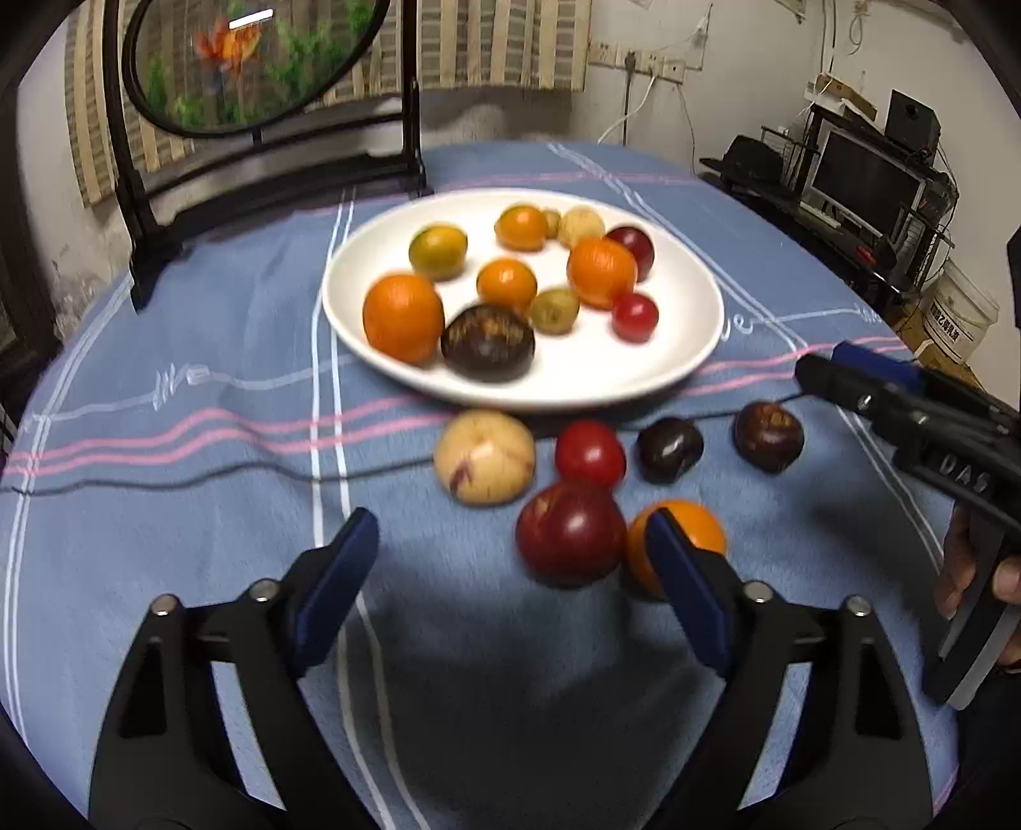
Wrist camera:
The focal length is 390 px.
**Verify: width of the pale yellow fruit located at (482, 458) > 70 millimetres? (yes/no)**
no

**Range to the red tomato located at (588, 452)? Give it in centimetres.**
15.1

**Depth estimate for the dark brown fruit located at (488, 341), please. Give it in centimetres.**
18.2

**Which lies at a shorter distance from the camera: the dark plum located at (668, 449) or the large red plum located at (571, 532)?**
large red plum

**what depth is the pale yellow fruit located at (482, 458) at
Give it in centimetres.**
14.6

